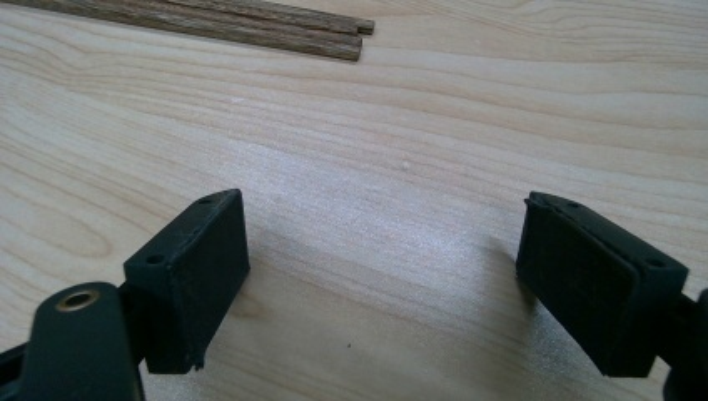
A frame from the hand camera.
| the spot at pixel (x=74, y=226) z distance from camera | 10.7 centimetres |
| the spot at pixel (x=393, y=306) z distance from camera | 9.7 centimetres |
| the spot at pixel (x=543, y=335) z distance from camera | 9.4 centimetres |
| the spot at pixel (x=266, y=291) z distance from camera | 9.9 centimetres |
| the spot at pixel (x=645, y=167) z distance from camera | 11.8 centimetres |
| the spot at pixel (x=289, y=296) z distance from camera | 9.8 centimetres |
